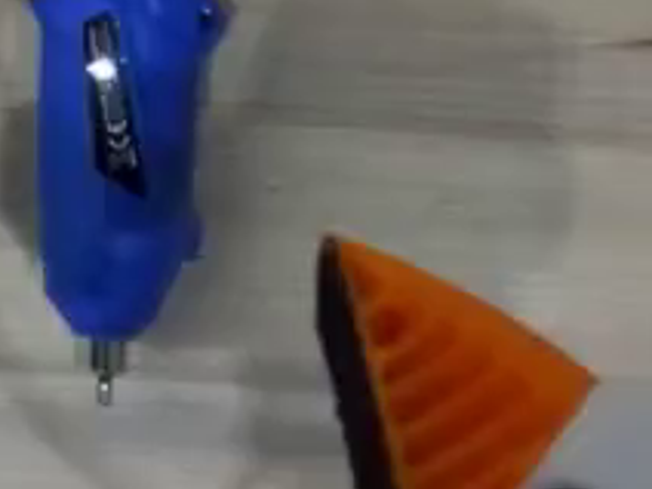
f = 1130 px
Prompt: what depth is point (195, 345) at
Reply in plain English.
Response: 37.0 cm from the camera.

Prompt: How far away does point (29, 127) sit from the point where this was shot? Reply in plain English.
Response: Point (29, 127) sits about 34.4 cm away.

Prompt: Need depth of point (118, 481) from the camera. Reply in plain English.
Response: Depth: 37.9 cm.

